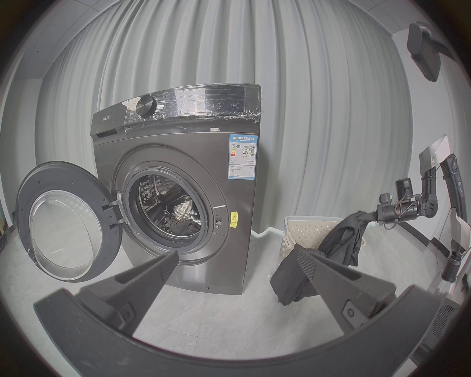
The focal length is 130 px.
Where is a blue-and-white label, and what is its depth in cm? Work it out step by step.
Location: (242, 145)
Edges: (242, 179), (243, 134)
Apparent size = √((243 − 242)² + (179 − 134)²) = 45 px
True size ≈ 10.8 cm
Depth = focal length × true size / apparent size = 130 × 10.8 / 45 = 31.2 cm
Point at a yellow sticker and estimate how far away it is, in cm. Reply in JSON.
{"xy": [234, 216], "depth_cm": 35.9}
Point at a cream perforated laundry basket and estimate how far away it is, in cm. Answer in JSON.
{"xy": [306, 231], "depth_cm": 63.5}
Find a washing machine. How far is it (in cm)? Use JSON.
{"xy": [175, 153], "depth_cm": 31.2}
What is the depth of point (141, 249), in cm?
43.8
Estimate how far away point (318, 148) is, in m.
0.81
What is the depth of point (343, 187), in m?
0.91
